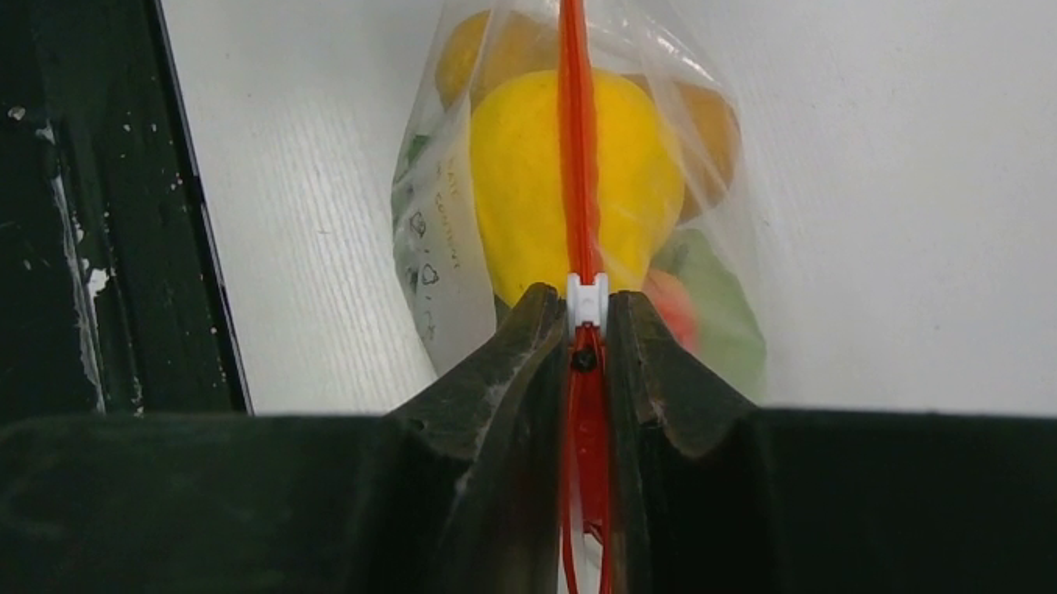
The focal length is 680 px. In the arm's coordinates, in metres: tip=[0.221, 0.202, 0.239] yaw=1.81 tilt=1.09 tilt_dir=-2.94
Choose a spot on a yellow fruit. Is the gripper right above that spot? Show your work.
Yellow fruit: at (515, 119)
Going straight down, the gripper lands at: (588, 299)
Gap right in the image ≈ -0.019 m
Gap up in the image ≈ 0.049 m
Image right, in the arm's axes = (cos(yaw), sin(yaw)) = (cos(1.81), sin(1.81)) = (-0.237, 0.972)
Image up, in the arm's axes = (-sin(yaw), cos(yaw)) = (-0.972, -0.237)
Move = gap right * image right + gap up * image up = -0.019 * (-0.237, 0.972) + 0.049 * (-0.972, -0.237) = (-0.043, -0.030) m
Goal = tip + move = (0.221, 0.202) + (-0.043, -0.030) = (0.178, 0.172) m
Distance to move = sqrt((-0.043)^2 + (-0.030)^2) = 0.052 m
Lined up (within 0.02 m)? 0.052 >= 0.02, so no
